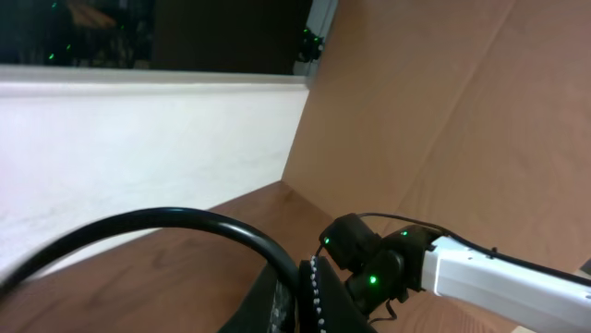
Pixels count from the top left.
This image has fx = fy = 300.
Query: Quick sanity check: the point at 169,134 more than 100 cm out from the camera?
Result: no
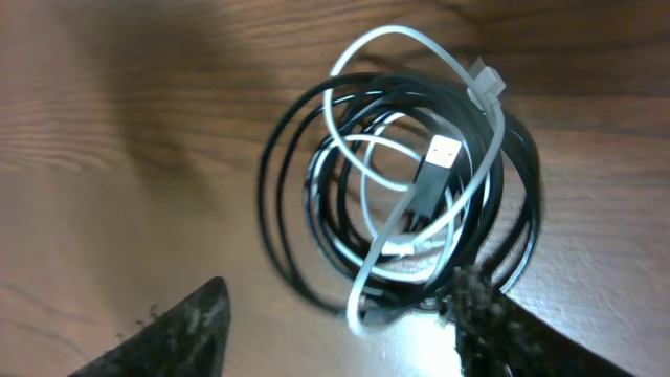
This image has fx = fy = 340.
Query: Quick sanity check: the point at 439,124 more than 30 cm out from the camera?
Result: no
